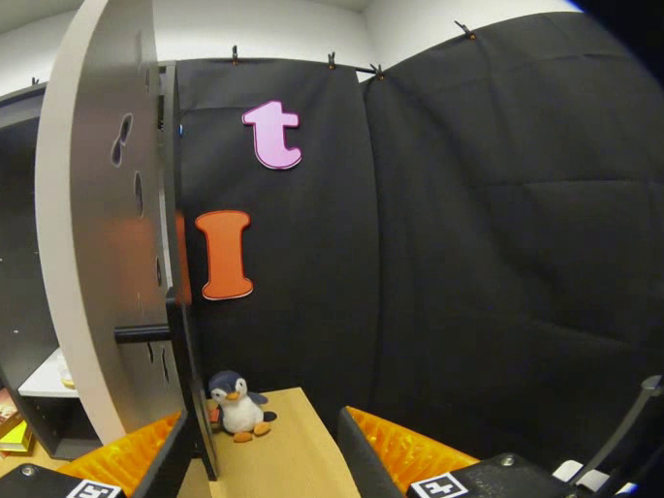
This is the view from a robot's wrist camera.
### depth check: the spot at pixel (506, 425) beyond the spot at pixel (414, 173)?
No.

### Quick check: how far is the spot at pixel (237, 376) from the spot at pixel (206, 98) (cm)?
96.6 cm.

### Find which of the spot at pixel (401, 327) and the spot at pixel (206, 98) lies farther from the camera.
The spot at pixel (401, 327).

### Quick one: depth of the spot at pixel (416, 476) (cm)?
8.2 cm.

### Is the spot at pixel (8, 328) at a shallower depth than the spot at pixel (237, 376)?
Yes.

